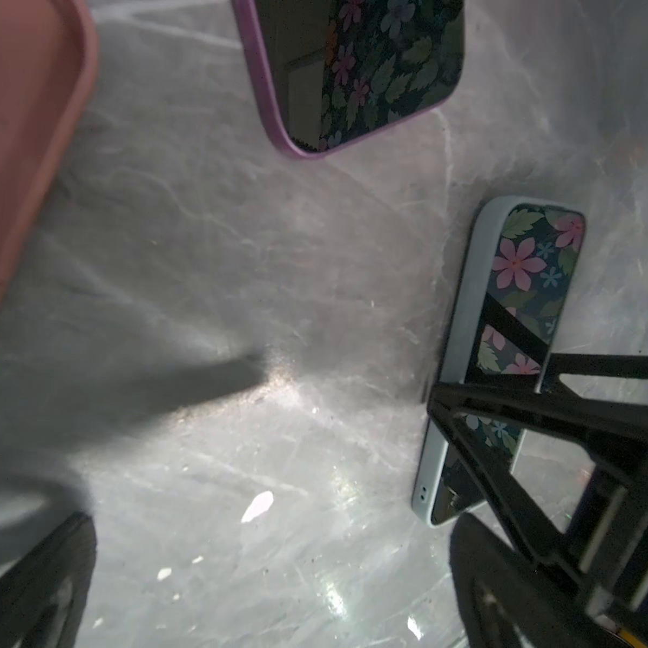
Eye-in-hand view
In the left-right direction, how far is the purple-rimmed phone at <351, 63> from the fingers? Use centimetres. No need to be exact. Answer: right by 2 cm
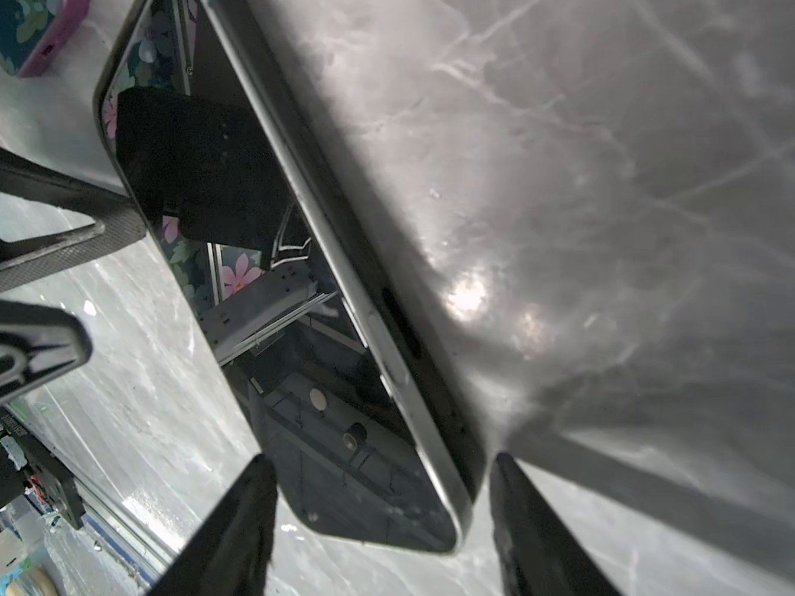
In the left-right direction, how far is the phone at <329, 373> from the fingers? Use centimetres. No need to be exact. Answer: left by 1 cm
